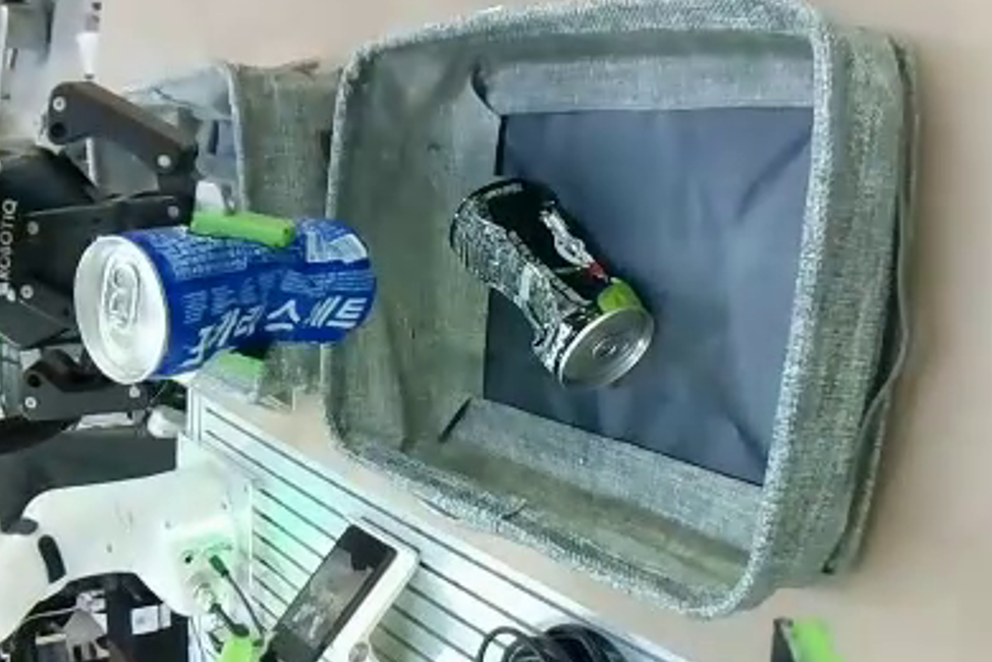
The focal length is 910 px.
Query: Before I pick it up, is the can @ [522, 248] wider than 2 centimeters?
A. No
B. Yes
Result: B
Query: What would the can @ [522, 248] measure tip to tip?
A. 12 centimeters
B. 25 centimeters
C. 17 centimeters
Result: A
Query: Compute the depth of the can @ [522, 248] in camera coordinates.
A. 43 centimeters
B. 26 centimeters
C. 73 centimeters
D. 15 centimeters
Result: A
